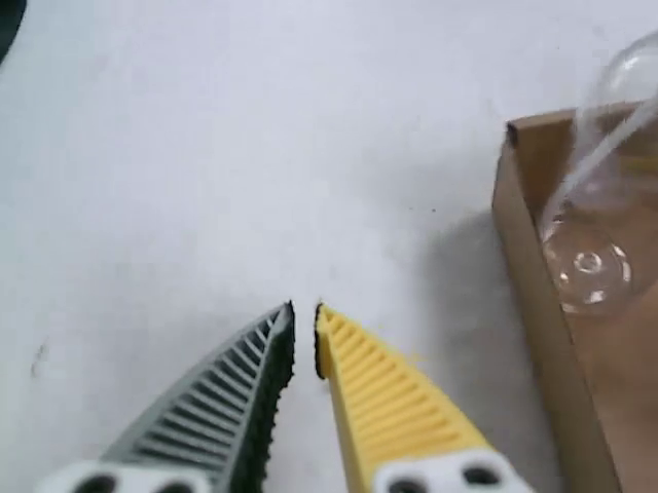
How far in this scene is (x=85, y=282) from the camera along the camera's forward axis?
217mm

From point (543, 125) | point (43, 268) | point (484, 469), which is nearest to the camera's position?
point (484, 469)

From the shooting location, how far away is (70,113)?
0.912 ft

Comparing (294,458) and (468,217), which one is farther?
(468,217)

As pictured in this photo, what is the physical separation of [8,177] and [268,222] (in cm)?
15.9

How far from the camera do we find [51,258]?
22.7cm

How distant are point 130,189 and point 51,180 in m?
0.050

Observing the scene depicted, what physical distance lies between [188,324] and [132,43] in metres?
0.206

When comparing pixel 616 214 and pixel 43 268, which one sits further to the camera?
pixel 43 268

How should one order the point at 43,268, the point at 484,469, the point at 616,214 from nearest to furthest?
the point at 484,469, the point at 616,214, the point at 43,268

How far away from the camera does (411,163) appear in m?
0.220

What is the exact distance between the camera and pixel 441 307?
0.184 metres

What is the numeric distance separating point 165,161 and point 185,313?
9.1 cm

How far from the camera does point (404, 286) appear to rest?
0.627 feet

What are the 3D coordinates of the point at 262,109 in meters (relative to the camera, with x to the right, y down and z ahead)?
(-0.037, -0.075, 0.254)

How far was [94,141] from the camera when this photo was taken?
263 millimetres

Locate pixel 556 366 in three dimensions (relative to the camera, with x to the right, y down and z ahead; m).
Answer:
(0.068, 0.036, 0.140)

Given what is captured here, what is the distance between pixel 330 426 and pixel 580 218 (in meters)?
0.127

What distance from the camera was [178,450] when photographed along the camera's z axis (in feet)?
0.264

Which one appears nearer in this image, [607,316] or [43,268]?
[607,316]

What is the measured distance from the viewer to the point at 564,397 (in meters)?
0.137

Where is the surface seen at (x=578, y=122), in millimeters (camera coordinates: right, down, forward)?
(64, -32, 121)

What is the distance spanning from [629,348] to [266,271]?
5.58 inches
